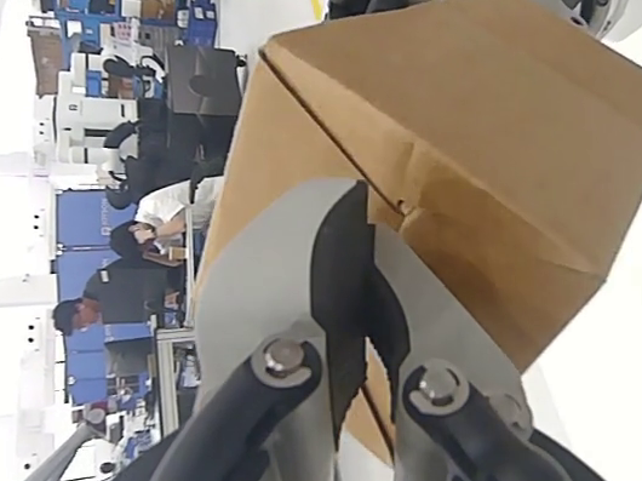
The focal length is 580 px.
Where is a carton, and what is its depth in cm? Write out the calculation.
Position in the image: (479, 135)
Edge pixels: (245, 98), (635, 214)
Size in pixels = sqrt((635 - 245)^2 + (214 - 98)^2) = 407 px
True size ≈ 8.9 cm
Distance from the camera = focal length * true size / size in pixels = 580 * 8.9 / 407 = 12.7 cm
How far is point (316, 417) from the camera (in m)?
0.09
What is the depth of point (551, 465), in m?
0.07
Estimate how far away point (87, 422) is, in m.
3.28
